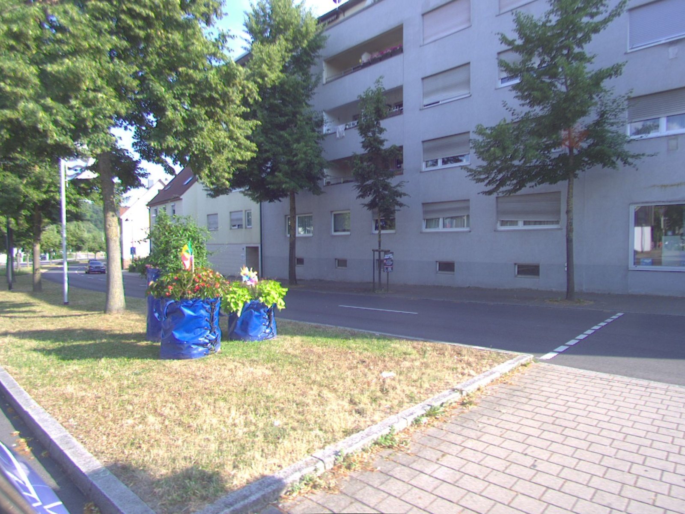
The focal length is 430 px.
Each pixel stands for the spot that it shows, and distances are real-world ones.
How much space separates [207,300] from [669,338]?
7.85 meters

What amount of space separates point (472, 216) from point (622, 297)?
618cm

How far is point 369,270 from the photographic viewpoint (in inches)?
857

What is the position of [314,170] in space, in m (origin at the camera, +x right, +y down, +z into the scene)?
(-1.22, -3.72, 18.99)

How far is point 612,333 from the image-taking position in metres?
7.97

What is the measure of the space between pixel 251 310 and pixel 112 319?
4.55m

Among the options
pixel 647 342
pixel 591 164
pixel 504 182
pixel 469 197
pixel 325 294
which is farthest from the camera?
pixel 325 294

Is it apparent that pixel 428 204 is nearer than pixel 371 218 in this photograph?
Yes

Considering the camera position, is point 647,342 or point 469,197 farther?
point 469,197

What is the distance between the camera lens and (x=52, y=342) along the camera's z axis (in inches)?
288

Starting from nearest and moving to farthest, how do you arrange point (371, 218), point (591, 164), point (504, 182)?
point (591, 164)
point (504, 182)
point (371, 218)

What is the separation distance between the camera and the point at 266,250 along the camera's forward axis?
28.4 meters

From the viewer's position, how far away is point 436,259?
18.8 meters

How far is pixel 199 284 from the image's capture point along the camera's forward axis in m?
5.82

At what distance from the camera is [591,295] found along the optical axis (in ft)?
46.4

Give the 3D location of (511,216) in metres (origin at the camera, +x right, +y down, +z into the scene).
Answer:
(6.57, -1.52, 16.41)

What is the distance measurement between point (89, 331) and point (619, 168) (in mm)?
15445

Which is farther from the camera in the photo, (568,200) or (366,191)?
(366,191)

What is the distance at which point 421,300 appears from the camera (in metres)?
15.2

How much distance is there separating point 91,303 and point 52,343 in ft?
26.7

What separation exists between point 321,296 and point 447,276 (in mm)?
5501

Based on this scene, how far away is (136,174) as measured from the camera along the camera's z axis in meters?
12.0

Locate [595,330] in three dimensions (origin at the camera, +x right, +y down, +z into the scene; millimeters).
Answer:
(5015, 1426, 8304)
